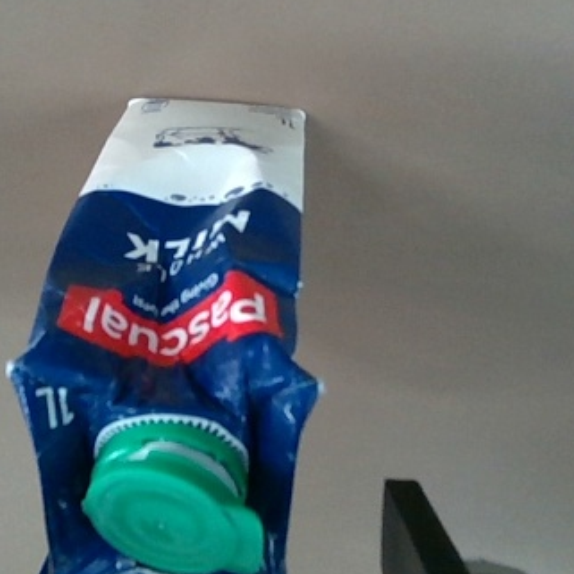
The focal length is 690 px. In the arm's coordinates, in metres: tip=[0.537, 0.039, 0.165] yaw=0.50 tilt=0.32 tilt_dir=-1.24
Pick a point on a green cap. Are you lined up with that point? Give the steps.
Green cap: at (170, 498)
Spot straight below the gripper: (186, 496)
Offset right in the picture ~ 0.001 m
Offset up in the picture ~ 0.029 m
Picture right, in the arm's axes = (cos(yaw), sin(yaw)) = (cos(0.50), sin(0.50)) = (0.878, 0.479)
Picture up, in the arm's axes = (-sin(yaw), cos(yaw)) = (-0.479, 0.878)
Move = offset right * picture right + offset up * picture up = 0.001 * (0.878, 0.479) + 0.029 * (-0.479, 0.878) = (-0.013, 0.026) m
New position = tip + move = (0.537, 0.039) + (-0.013, 0.026) = (0.524, 0.065) m
Distance to move = sqrt((-0.013)**2 + 0.026**2) = 0.029 m
Lined up (within 0.02 m)? 0.029 >= 0.02, so no
